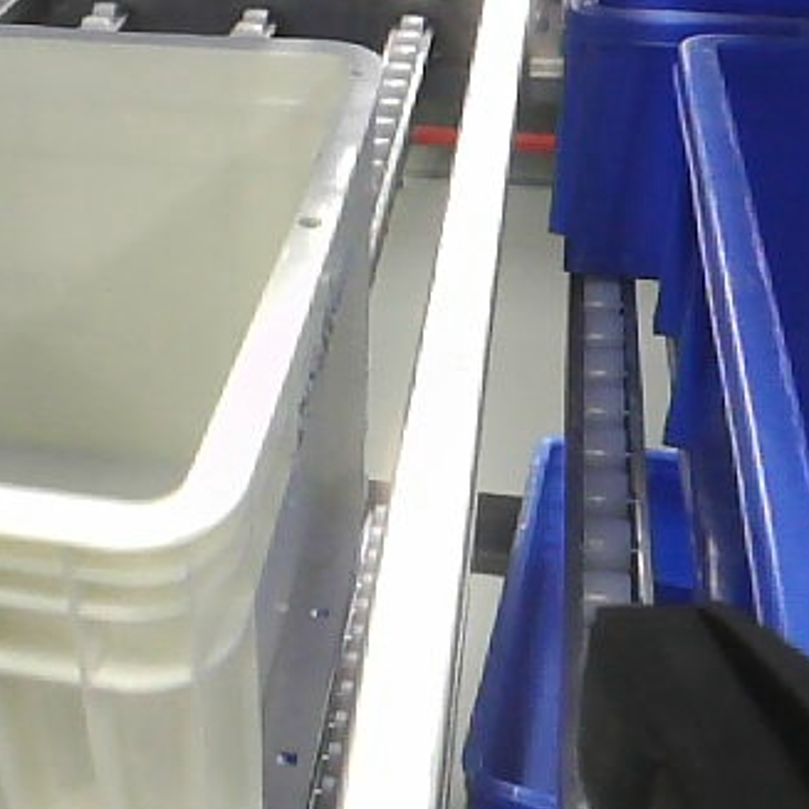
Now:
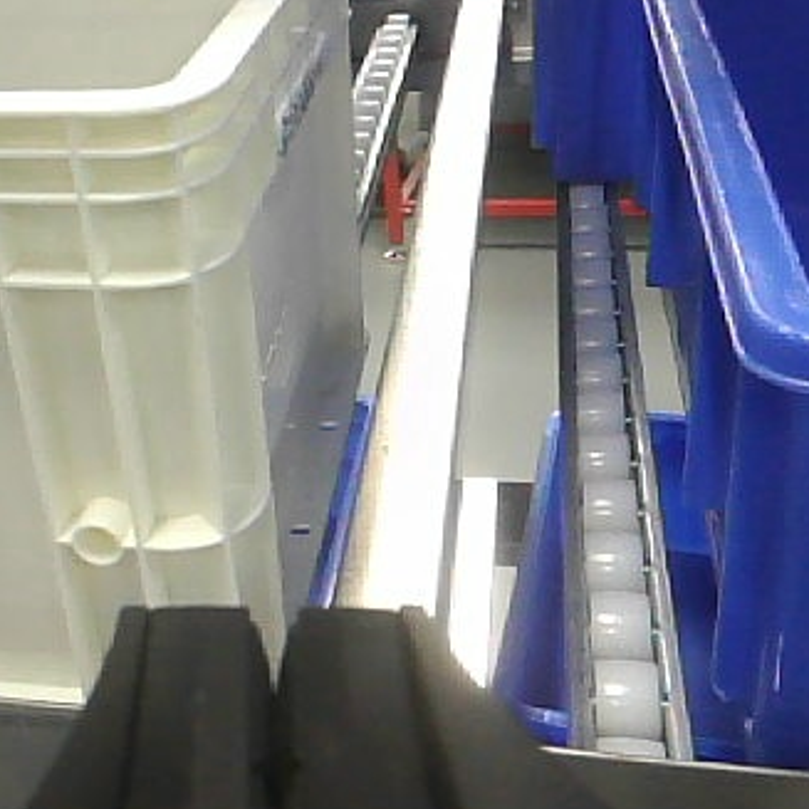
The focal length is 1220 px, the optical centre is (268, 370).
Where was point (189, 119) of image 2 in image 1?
[198, 549]
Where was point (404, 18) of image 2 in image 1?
[419, 22]
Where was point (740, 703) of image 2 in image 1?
out of view
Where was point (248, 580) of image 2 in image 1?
out of view
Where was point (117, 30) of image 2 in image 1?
[117, 164]
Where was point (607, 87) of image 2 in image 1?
[633, 186]
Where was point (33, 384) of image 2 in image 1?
[10, 746]
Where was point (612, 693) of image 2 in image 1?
out of view
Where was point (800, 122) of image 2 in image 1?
out of view
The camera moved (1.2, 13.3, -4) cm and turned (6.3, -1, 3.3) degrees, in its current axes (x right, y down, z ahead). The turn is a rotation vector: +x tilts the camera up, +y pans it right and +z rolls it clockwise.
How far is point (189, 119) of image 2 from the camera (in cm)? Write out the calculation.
Same point in image 1: (198, 549)
Lens distortion: small
Without the rotation = (198, 549) rotated by (-6.3, 1, -3.3) degrees = (233, 692)
Disparity in y = 692 - 119 = 573 px
Pixels from centre = 692 - 370 = 322 px
Depth = (focal length * move down - pixels from centre * move ahead) / disparity = (1220 * 13.3 - 322 * (-4)) / 573 = (16226 - (-1288)) / 573 = 17514 / 573 = 30.6 cm
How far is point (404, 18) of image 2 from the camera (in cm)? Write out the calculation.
Same point in image 1: (419, 22)
Lens distortion: small
Without the rotation = (419, 22) rotated by (-6.3, 1, -3.3) degrees = (421, 154)
Disparity in y = 154 - 18 = 136 px
Pixels from centre = 154 - 370 = -216 px
Depth = (focal length * move down - pixels from centre * move ahead) / disparity = (1220 * 13.3 - (-216) * (-4)) / 136 = (16226 - 864) / 136 = 15362 / 136 = 113.0 cm
